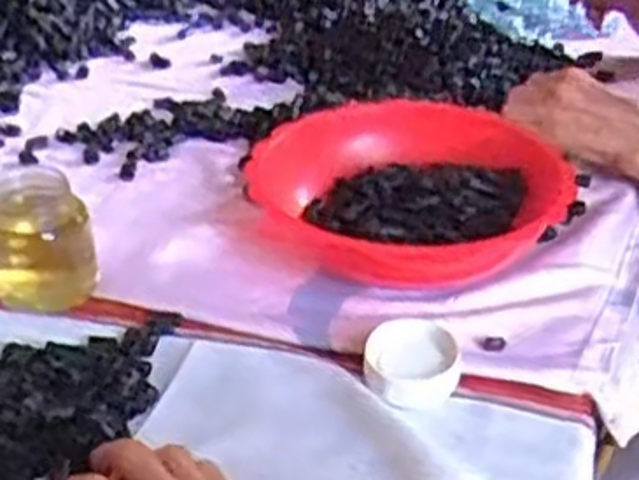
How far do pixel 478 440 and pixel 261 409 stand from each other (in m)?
0.138

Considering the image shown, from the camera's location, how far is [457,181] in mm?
841

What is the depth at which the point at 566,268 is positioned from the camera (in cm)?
82.4

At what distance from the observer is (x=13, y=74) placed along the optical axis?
3.514ft

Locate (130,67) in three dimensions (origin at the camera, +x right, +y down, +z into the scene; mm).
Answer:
(-188, -170, 1099)

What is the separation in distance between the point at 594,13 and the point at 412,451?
27.01 inches

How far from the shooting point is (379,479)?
2.060ft

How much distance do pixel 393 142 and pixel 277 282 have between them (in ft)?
0.577

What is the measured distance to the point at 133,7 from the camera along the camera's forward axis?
1.203 metres

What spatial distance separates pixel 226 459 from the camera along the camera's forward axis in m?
0.649

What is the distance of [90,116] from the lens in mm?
1016

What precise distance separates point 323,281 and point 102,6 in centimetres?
54.9

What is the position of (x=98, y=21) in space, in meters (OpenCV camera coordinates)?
(-0.230, -0.226, 1.158)

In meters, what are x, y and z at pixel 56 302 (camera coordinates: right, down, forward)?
(-0.191, 0.046, 0.793)

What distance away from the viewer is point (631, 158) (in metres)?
0.902

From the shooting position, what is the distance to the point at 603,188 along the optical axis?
92.1 centimetres

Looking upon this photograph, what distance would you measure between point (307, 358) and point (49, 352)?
0.168 meters

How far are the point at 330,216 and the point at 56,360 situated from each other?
24.8 cm
